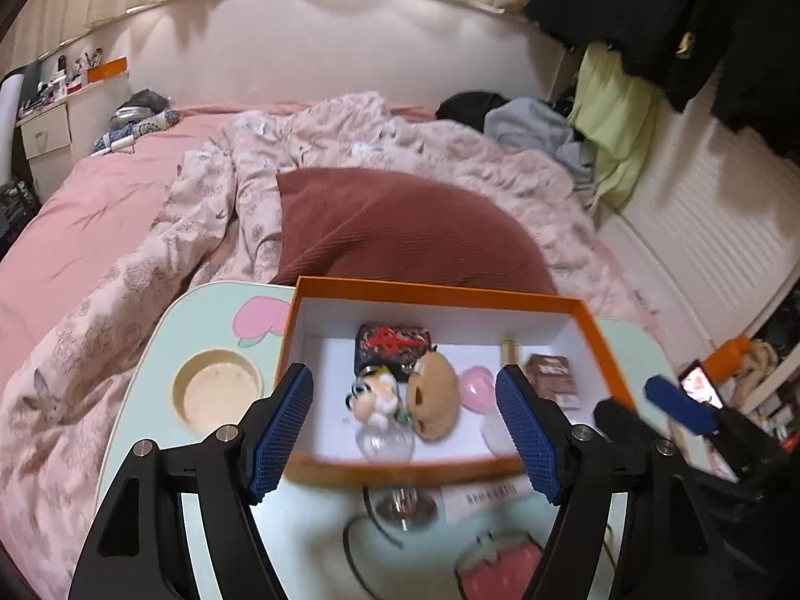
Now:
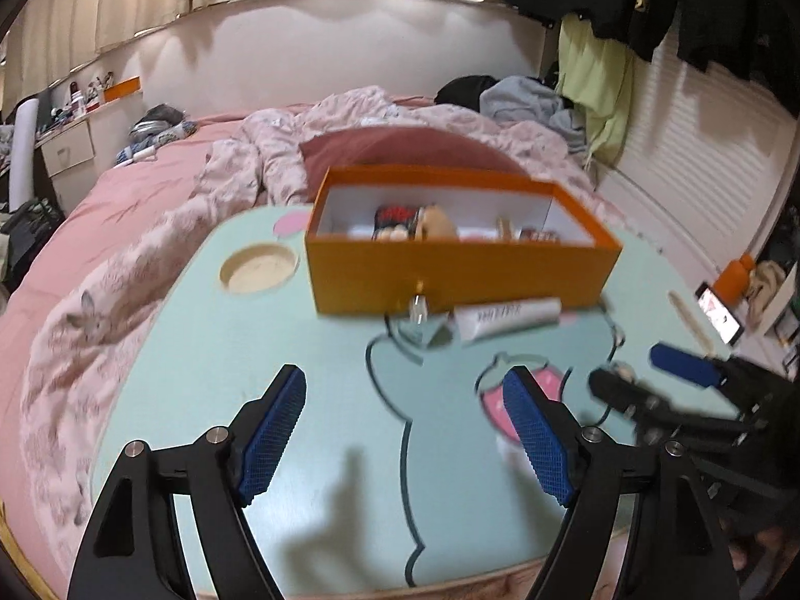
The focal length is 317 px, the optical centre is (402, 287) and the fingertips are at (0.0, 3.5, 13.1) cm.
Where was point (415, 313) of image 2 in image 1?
[399, 497]
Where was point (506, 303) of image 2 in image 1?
[499, 480]
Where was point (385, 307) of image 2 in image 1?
[364, 480]
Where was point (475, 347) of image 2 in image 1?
[458, 527]
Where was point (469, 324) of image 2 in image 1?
[456, 507]
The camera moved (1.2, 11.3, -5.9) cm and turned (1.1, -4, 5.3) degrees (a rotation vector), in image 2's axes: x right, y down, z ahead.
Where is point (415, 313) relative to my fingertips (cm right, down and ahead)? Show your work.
Same point in image 1: (399, 497)
Lens distortion: too large to triangulate
Estimated depth ≈ 21.2 cm
Right of the camera = (x - centre x) * depth / focal length = (415 - 402) * 21.2 / 317 = 0.9 cm
Down from the camera = (y - centre y) * depth / focal length = (313 - 287) * 21.2 / 317 = 1.7 cm
Offset = (right, down, depth) - fingertips = (0.9, 1.7, 21.2) - (0.0, 3.5, 13.1) = (0.9, -1.8, 8.1) cm
Between the fingers? no
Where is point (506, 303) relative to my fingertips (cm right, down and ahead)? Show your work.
Same point in image 1: (499, 480)
Lens distortion: too large to triangulate
Estimated depth ≈ 23.0 cm
Right of the camera ≈ 7.9 cm
Down from the camera ≈ 1.2 cm
Offset = (right, down, depth) - fingertips = (7.9, 1.2, 23.0) - (0.0, 3.5, 13.1) = (7.9, -2.3, 9.9) cm
Between the fingers? no
